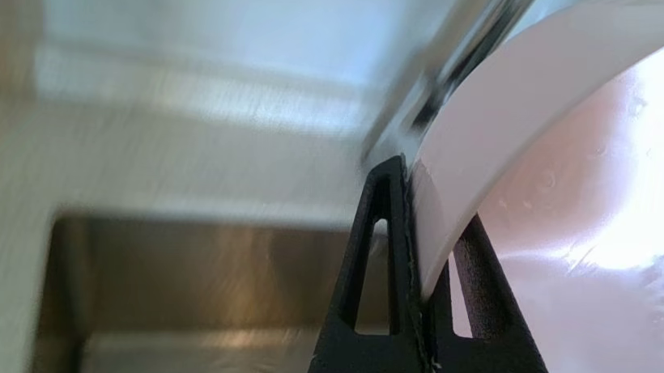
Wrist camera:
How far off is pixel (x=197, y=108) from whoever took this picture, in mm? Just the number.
494
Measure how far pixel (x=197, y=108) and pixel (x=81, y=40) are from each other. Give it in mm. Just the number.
108
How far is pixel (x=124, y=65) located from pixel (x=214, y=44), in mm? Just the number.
78
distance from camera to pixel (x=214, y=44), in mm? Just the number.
467
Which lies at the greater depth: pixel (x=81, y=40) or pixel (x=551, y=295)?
pixel (x=81, y=40)
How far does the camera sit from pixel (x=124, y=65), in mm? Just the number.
459
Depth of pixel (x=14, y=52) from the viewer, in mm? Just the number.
431
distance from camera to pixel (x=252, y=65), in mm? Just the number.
494
